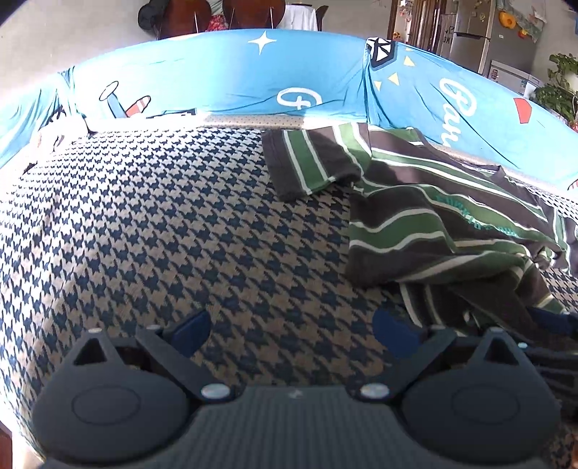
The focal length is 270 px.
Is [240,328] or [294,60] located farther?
[294,60]

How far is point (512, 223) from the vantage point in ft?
0.946

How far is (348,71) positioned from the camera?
14.98 inches

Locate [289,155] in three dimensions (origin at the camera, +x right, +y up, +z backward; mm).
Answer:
(-8, 124, -343)

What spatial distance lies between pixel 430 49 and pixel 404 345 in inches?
181.72

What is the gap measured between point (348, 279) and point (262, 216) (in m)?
0.108

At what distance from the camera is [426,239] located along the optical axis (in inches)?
8.43

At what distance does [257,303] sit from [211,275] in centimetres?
4.9

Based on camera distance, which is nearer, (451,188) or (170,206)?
(170,206)

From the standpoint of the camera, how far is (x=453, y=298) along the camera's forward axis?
0.202m

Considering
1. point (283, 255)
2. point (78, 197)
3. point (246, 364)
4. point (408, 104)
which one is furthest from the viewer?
point (408, 104)

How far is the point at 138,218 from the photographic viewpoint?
0.857 feet

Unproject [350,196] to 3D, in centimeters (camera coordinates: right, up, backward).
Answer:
(6.1, 5.8, -28.7)

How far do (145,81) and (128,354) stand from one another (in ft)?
1.843

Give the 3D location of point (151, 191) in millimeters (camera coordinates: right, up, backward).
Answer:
(-178, 72, -294)

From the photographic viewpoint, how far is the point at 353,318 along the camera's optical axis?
0.201 m

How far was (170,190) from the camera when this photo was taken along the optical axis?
0.295 meters

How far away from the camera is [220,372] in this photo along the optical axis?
16.3cm

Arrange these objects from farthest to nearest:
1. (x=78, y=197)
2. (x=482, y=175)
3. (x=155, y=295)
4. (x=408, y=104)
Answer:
1. (x=408, y=104)
2. (x=482, y=175)
3. (x=78, y=197)
4. (x=155, y=295)

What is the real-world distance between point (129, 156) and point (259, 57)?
0.911 ft

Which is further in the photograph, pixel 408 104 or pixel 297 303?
pixel 408 104

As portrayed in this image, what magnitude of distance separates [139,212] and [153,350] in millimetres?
245

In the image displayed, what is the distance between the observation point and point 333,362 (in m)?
0.176
